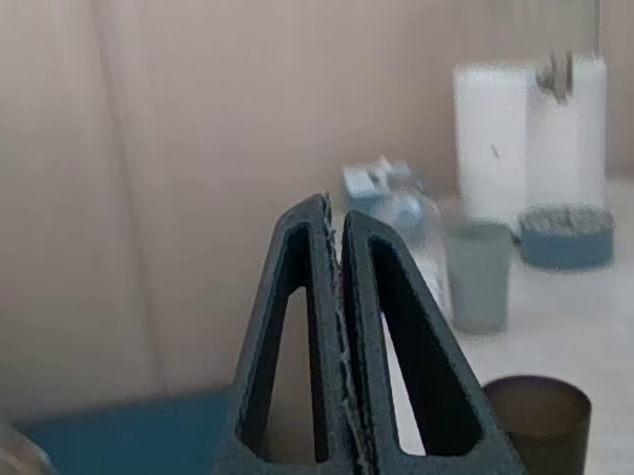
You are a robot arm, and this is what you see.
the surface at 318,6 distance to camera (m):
1.33
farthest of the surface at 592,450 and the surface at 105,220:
surface at 105,220
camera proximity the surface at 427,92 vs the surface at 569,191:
surface at 569,191
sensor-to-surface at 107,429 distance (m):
1.32
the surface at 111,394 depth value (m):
1.47
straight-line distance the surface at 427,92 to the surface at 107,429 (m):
0.81
